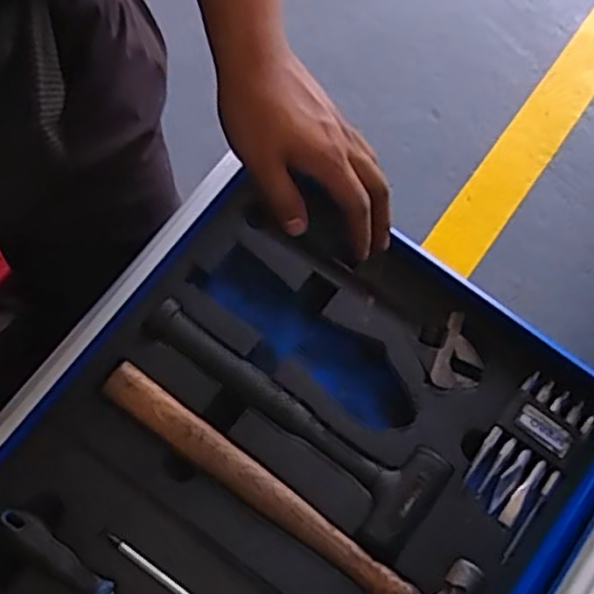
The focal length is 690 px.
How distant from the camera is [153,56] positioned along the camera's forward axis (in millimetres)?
579

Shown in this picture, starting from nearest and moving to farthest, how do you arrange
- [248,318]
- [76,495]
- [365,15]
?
[76,495] → [248,318] → [365,15]

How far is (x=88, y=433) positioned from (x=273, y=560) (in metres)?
0.17

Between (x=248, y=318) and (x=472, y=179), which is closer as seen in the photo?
(x=248, y=318)

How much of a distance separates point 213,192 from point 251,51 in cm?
15.2

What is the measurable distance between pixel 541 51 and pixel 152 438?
1.29 m

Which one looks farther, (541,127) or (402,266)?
(541,127)

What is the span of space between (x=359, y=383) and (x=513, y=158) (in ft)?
3.22

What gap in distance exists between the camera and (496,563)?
1.720ft

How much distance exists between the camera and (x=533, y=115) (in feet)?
4.71

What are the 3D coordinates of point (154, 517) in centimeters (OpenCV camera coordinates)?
(-11.0, 17.2, 51.8)

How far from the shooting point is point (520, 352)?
0.60m

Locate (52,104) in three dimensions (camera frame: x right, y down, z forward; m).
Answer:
(-0.154, -0.119, 0.453)

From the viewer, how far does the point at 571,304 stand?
1.32 metres

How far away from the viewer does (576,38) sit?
150.1 centimetres

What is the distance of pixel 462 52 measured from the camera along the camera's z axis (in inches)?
59.58

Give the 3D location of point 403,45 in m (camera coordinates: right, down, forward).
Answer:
(0.225, -0.522, 1.532)

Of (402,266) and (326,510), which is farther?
(402,266)

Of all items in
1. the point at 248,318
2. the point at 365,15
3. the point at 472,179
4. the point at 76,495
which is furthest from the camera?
the point at 365,15

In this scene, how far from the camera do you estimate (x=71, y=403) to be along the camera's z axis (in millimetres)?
539

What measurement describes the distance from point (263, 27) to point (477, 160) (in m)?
1.05

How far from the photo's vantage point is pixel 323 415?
1.836 feet

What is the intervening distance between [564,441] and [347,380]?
185mm
